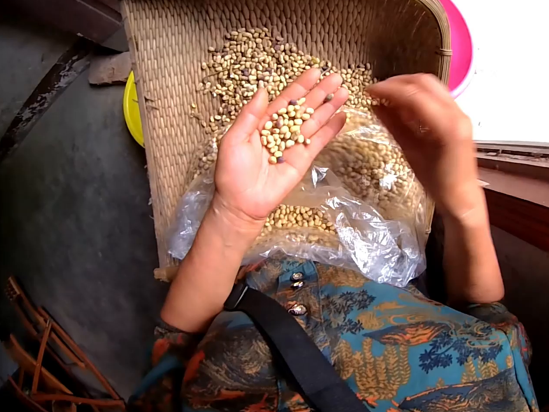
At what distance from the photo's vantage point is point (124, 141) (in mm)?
866

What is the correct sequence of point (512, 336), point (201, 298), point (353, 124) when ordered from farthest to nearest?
point (353, 124) → point (201, 298) → point (512, 336)

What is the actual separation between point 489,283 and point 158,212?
467 mm

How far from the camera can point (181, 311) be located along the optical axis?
0.287 m

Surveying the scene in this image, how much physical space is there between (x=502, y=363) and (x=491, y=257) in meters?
0.138

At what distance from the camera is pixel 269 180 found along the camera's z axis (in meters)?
0.255

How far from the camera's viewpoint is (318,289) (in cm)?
24.4

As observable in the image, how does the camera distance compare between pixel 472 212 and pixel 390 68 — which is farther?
pixel 390 68

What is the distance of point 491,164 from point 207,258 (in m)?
0.563

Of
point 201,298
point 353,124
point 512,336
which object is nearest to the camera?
point 512,336

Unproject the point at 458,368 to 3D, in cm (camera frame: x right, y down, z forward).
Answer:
(13.4, 13.0, 14.1)

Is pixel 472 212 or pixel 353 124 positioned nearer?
pixel 472 212

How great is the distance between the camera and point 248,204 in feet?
0.827

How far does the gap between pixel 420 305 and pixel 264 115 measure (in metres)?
0.229

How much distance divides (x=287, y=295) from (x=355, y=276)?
0.068m

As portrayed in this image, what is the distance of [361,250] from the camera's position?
23.7 centimetres

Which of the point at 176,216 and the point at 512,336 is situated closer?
the point at 512,336

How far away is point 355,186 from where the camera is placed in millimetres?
321

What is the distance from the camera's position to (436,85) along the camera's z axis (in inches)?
6.81

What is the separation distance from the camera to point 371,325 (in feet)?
0.625

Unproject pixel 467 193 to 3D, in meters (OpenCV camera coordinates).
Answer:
(0.161, -0.008, 0.183)

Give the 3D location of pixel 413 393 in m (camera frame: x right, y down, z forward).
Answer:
(0.097, 0.144, 0.145)

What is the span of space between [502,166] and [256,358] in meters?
0.539
